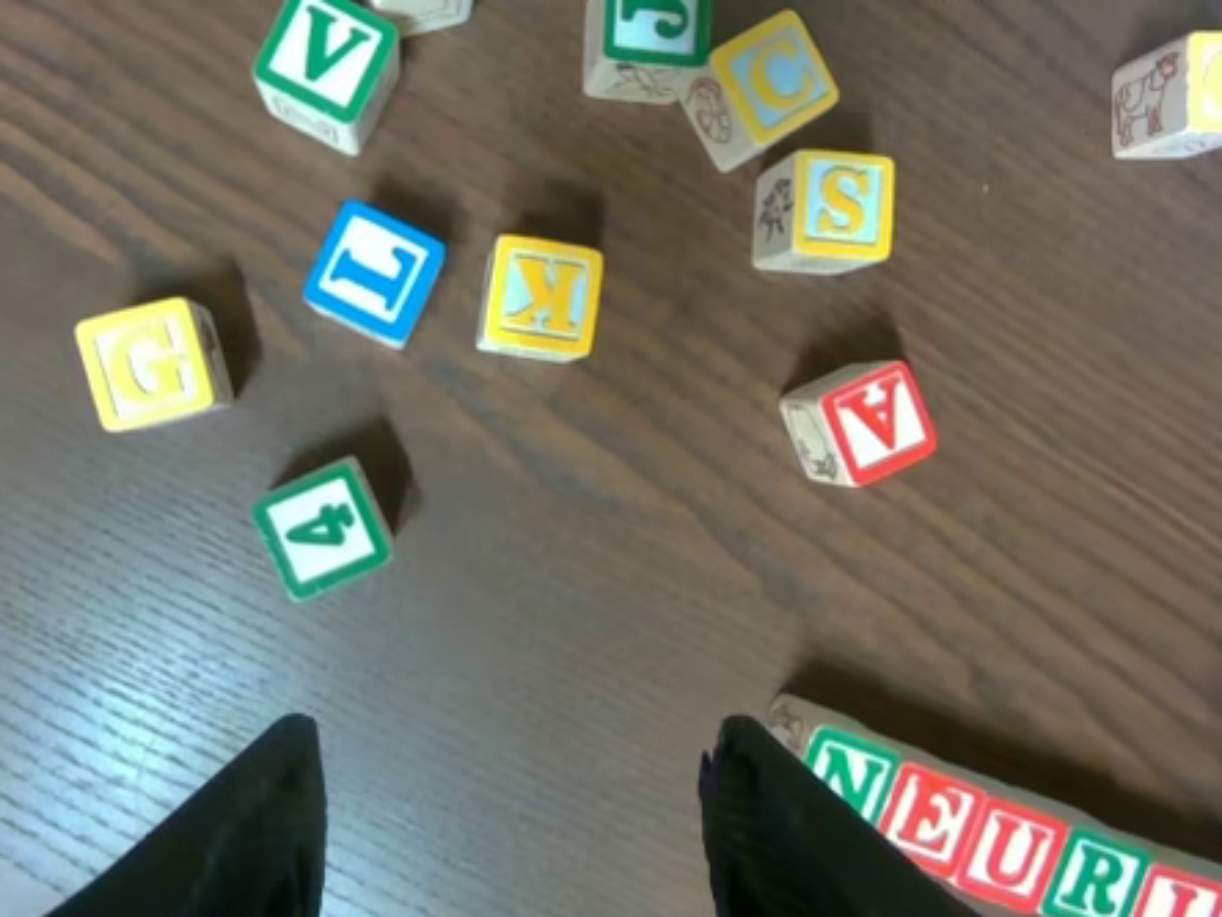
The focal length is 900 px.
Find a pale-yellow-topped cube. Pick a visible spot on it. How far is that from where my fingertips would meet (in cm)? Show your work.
Where the fingertips would meet: at (498, 769), depth ≈ 9.5 cm
Pale-yellow-topped cube: at (149, 345), depth ≈ 23.5 cm
Ahead = object depth - fingertip depth = 23.5 - 9.5 = 14.0 cm
Right of the fingertips ≈ -9.3 cm
Down from the fingertips ≈ -6.2 cm
Distance = √(ahead² + right² + down²) = √(14.0² + (-9.3)² + (-6.2)²) = 17.9 cm
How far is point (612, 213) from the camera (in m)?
0.278
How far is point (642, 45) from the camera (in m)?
0.247
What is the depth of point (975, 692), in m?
0.300
